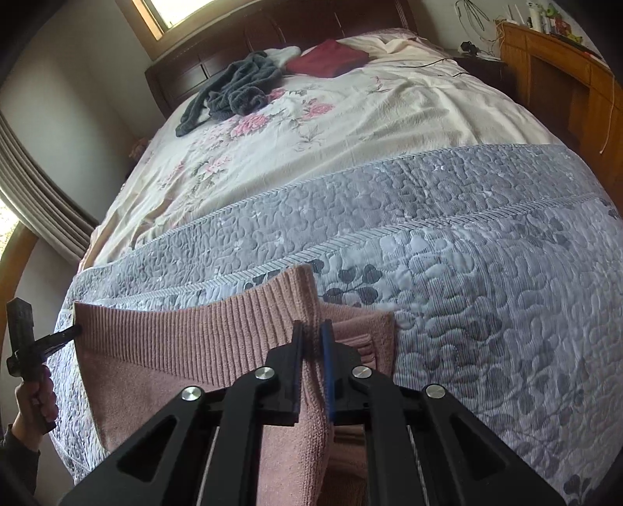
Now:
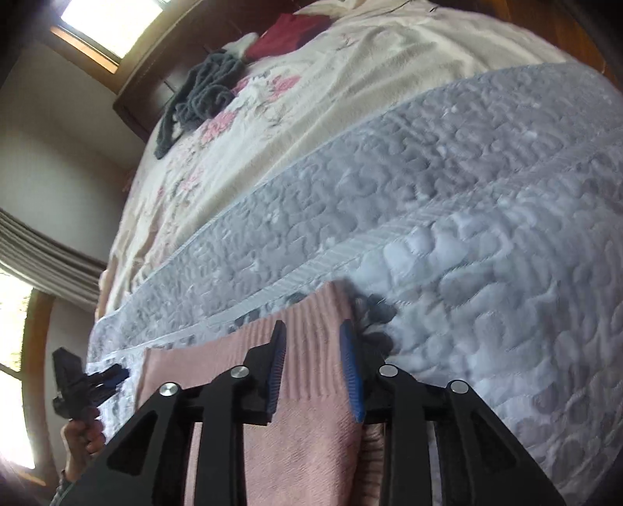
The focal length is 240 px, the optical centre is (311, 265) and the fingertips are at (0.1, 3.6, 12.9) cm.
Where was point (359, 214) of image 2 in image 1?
[367, 219]
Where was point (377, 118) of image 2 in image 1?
[389, 161]
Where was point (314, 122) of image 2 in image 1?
[343, 150]
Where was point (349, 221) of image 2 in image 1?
[360, 221]
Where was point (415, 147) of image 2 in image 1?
[409, 187]
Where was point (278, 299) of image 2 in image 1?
[298, 264]
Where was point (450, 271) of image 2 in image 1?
[416, 254]
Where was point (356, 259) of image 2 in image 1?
[361, 242]
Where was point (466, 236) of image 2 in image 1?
[428, 238]
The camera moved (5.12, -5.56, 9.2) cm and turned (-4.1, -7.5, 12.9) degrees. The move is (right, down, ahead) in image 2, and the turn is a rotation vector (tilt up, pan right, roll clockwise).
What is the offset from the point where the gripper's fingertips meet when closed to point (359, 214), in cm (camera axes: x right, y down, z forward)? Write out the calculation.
In image 1: (367, 219)
Lens distortion: small
Corrected for the turn = (367, 219) rotated by (4.1, 7.5, -12.9) degrees = (388, 183)
Parallax in y = 183 - 214 = -31 px
Pixels from centre = 183 - 265 = -82 px
Depth = (focal length · move down - pixels from centre · move ahead) / parallax = (240 · (-5.56) - (-82) · 9.2) / (-31) = (-1334.4 - (-754.4)) / (-31) = -580 / (-31) = 18.7 cm
Right of the camera ≈ 3.8 cm
Down from the camera ≈ -4.1 cm
From the fingertips = (right, down, depth) - fingertips = (3.8, -4.1, 18.7) - (0.1, 3.6, 12.9) = (3.7, -7.7, 5.8) cm
Between the fingers? no
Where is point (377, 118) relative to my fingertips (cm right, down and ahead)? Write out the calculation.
In image 1: (389, 161)
Lens distortion: too large to triangulate
Depth by eye ≈ 21.7 cm
Right of the camera ≈ 7.2 cm
Down from the camera ≈ -16.0 cm
From the fingertips = (right, down, depth) - fingertips = (7.2, -16.0, 21.7) - (0.1, 3.6, 12.9) = (7.1, -19.6, 8.8) cm
Between the fingers? no
